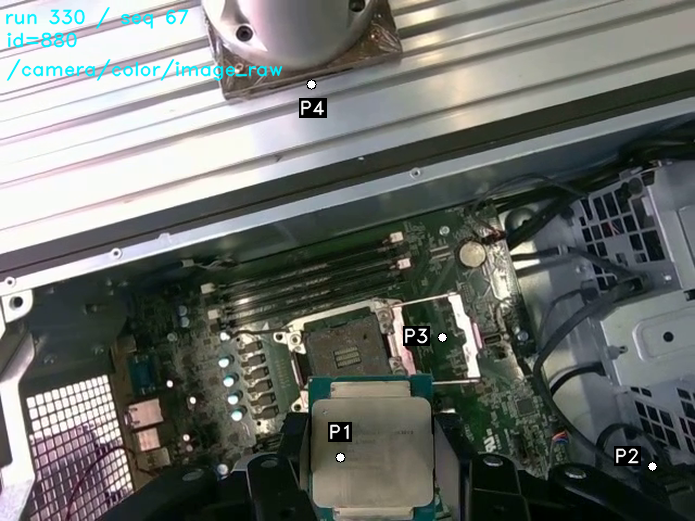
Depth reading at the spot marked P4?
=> About 37.2 centimetres.
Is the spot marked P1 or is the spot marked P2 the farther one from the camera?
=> The spot marked P2.
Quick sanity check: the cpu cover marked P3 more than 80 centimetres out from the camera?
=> No.
